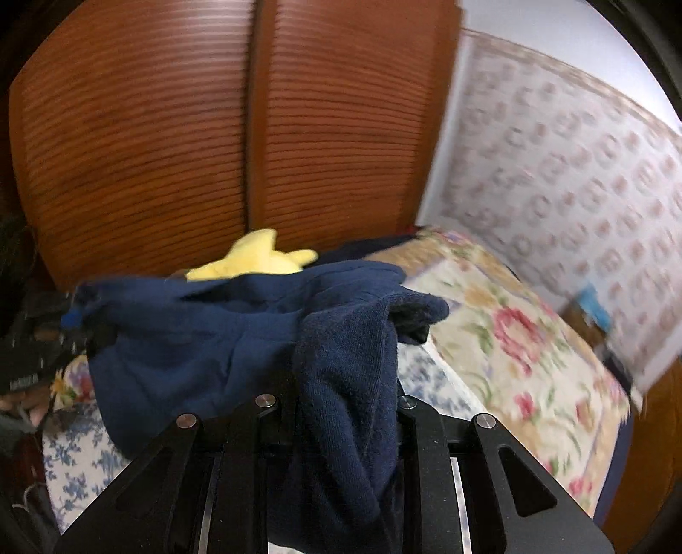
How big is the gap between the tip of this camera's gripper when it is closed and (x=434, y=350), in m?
0.649

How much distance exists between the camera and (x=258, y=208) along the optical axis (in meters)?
0.712

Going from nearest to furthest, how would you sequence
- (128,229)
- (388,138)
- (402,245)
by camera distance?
1. (128,229)
2. (388,138)
3. (402,245)

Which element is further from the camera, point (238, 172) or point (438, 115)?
point (438, 115)

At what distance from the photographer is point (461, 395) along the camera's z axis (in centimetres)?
59.0

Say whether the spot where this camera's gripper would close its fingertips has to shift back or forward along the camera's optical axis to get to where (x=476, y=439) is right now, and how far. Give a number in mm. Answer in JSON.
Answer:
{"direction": "back", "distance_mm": 72}

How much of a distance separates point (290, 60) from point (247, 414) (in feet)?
2.370

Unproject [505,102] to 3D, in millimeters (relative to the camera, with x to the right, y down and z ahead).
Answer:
(1159, -1221, 1164)

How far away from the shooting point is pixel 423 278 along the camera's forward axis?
3.026 feet

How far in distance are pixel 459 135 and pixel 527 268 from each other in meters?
1.087

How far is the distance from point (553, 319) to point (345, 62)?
4.189 feet

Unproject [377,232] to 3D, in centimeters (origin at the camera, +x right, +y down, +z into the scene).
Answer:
(18.7, -21.6, 110.4)

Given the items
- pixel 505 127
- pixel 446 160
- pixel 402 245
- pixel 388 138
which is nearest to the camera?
pixel 388 138

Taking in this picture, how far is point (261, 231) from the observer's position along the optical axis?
0.600 metres

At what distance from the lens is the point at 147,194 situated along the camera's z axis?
20.52 inches

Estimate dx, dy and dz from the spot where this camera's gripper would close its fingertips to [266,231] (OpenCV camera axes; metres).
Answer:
(-0.162, -0.161, 0.480)

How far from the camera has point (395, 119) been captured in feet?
2.541

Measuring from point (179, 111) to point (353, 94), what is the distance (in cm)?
48.8

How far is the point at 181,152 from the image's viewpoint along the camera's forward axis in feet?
1.697

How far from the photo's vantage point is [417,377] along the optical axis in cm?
61.0

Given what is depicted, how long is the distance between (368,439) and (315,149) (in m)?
0.768

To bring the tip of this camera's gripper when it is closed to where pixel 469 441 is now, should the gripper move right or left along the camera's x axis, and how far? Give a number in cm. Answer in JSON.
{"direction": "right", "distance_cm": 3.9}

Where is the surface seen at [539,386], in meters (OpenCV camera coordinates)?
(0.682, 0.341, 0.620)

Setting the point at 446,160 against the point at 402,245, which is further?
the point at 446,160

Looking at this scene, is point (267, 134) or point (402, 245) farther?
point (402, 245)

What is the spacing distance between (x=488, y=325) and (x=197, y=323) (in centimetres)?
92.6

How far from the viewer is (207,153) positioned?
1.843 feet
